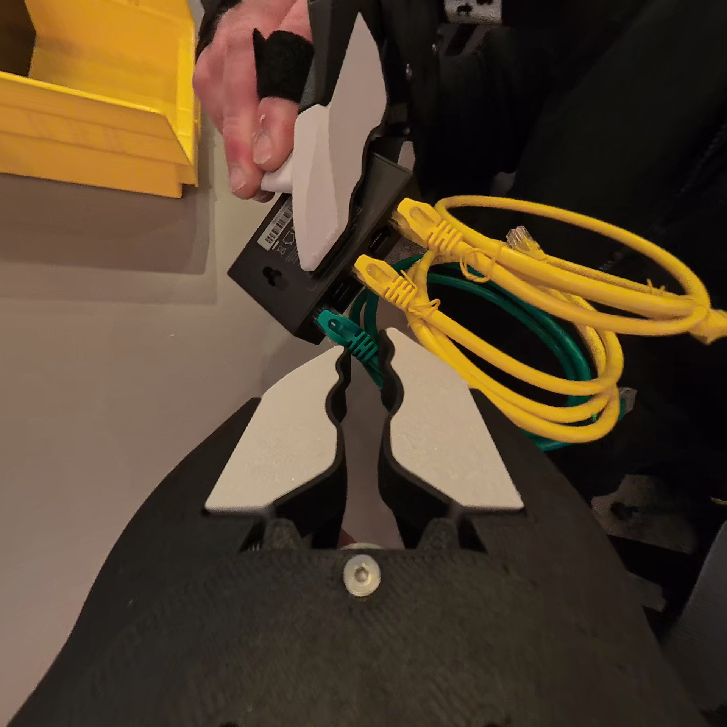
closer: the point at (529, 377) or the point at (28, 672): The point at (529, 377)
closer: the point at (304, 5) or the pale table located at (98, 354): The point at (304, 5)
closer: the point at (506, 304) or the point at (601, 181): The point at (506, 304)
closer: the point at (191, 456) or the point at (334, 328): The point at (191, 456)
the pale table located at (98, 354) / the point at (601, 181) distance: 439 mm
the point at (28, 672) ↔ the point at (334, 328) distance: 305 mm
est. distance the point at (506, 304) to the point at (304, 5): 160 mm
